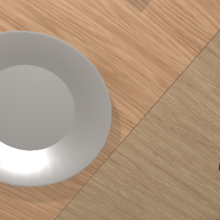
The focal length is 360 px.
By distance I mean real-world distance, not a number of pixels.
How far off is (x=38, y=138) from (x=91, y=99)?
86 millimetres

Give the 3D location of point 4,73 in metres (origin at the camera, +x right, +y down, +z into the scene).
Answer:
(-0.120, -0.042, 0.399)

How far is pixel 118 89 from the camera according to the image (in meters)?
0.422

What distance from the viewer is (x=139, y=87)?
423 mm

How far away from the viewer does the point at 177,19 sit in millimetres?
392

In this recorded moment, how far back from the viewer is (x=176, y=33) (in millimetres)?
399

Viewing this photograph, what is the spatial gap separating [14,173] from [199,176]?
50.11 inches

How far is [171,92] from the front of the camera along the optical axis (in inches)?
55.51

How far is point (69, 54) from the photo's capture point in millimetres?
381

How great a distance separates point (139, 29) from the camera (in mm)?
394

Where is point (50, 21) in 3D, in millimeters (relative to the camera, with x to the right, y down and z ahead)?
(-64, -95, 383)

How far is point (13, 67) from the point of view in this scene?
15.62 inches
